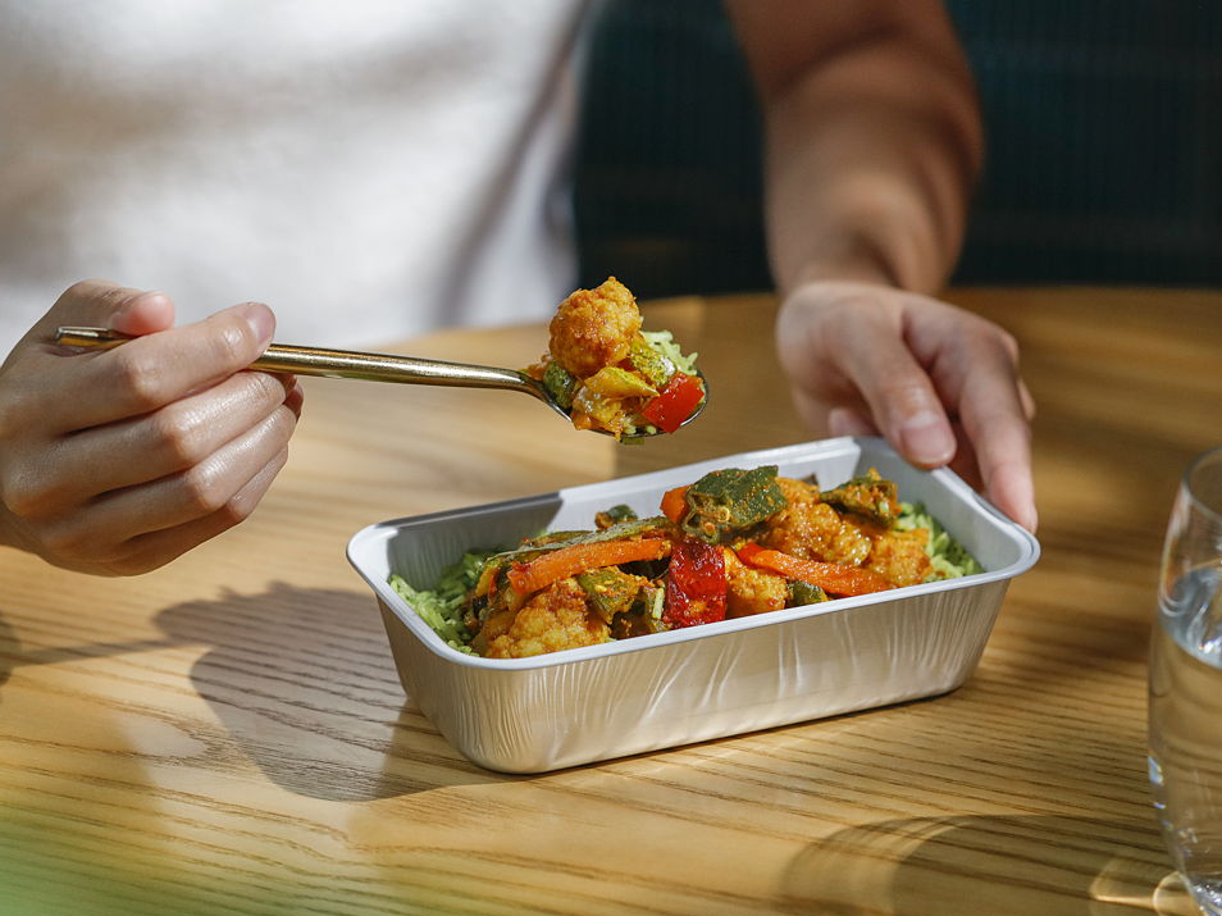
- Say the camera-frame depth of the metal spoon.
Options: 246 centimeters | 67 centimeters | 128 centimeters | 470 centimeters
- 67 centimeters
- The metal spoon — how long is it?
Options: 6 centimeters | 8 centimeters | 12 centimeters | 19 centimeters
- 19 centimeters
